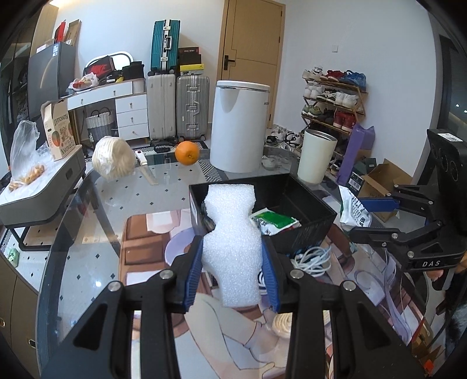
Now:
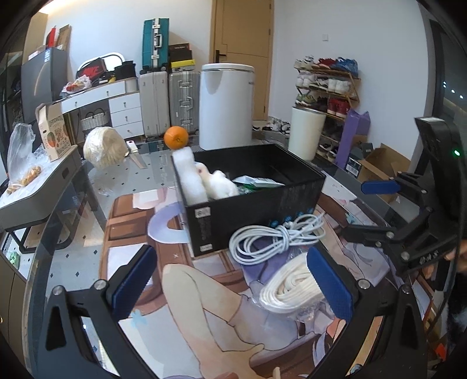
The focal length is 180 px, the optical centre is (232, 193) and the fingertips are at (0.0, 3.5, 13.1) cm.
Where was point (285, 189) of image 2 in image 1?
[301, 230]
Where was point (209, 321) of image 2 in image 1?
[228, 345]
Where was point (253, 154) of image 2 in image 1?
[271, 185]
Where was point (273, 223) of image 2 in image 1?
[286, 257]
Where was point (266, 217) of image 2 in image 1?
[281, 252]
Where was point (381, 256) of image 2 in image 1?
[378, 284]
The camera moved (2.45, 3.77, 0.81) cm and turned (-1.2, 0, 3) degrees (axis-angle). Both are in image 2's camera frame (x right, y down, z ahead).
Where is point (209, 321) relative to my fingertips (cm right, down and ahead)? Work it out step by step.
Same point in image 1: (228, 345)
Lens distortion: too large to triangulate
Estimated depth ≈ 13.1 cm
Right of the camera ≈ -2.1 cm
Down from the camera ≈ 11.6 cm
From the fingertips = (right, down, depth) − fingertips = (-2.1, 11.6, 13.1) − (0.0, 3.5, 13.1) = (-2.1, 8.1, 0.0) cm
Between the fingers? no
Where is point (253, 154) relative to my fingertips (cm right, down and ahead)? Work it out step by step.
Same point in image 1: (271, 185)
Lens distortion: small
Without the rotation = (271, 185) rotated by (1.2, 0, -3) degrees = (270, 179)
Shift in y = 179 − 154 = 25 px
Pixels from centre = 179 − 193 = -14 px
Depth = (focal length × move down − pixels from centre × move ahead) / shift = (180 × 3.77 − (-14) × 0.81) / 25 = (678.6 − (-11.34)) / 25 = 689.94 / 25 = 27.6 cm
Right of the camera ≈ 3.3 cm
Down from the camera ≈ -6.2 cm
From the fingertips = (right, down, depth) − fingertips = (3.3, -6.2, 27.6) − (0.0, 3.5, 13.1) = (3.3, -9.7, 14.5) cm
Between the fingers? no
